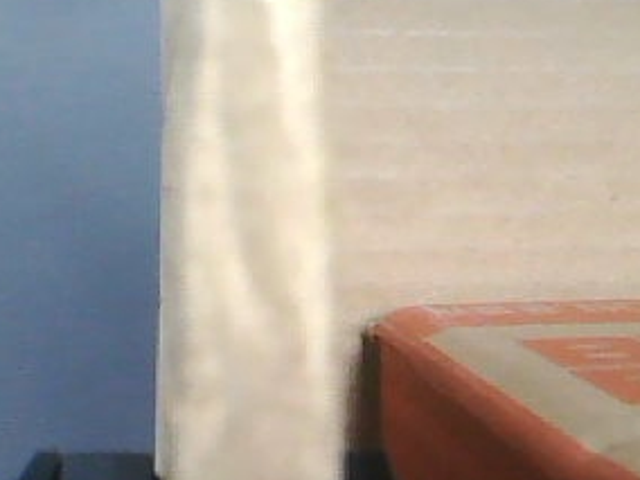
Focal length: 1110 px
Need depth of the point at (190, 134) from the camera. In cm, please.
Estimated at 8.5 cm.
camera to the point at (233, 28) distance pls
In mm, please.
About 84 mm.
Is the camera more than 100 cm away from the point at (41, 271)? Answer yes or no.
no
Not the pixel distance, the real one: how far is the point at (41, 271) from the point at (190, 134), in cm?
~49.4 cm
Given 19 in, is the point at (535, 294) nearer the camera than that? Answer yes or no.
yes
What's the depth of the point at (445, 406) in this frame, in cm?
It's about 17.5 cm away.
